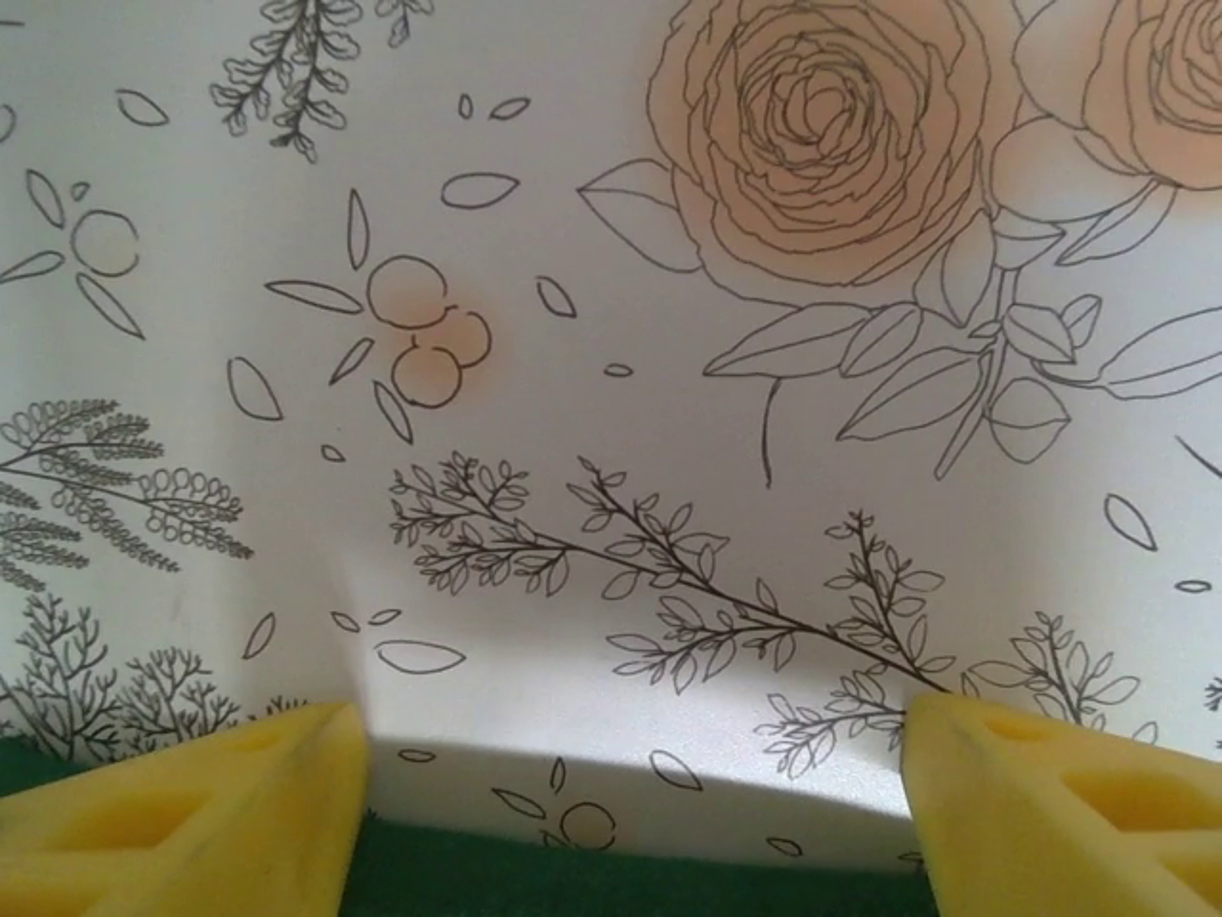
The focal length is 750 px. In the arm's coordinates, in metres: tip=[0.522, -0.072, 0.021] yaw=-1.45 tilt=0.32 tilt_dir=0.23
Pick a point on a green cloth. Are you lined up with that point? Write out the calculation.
Green cloth: at (409, 870)
Where the gripper would land: (632, 727)
Offset right in the picture ≈ -0.030 m
Offset up in the picture ≈ -0.020 m
Picture right, in the arm's axes = (cos(yaw), sin(yaw)) = (cos(-1.45), sin(-1.45)) = (0.121, -0.993)
Picture up, in the arm's axes = (-sin(yaw), cos(yaw)) = (0.993, 0.121)
Move = offset right × picture right + offset up × picture up = -0.030 × (0.121, -0.993) + (-0.020) × (0.993, 0.121) = (-0.023, 0.027) m
Target = tip + move = (0.522, -0.072) + (-0.023, 0.027) = (0.499, -0.045) m
Distance to move = √((-0.023)² + 0.027²) = 0.035 m
Lined up (within 0.02 m)? 0.035 ≥ 0.02, so no
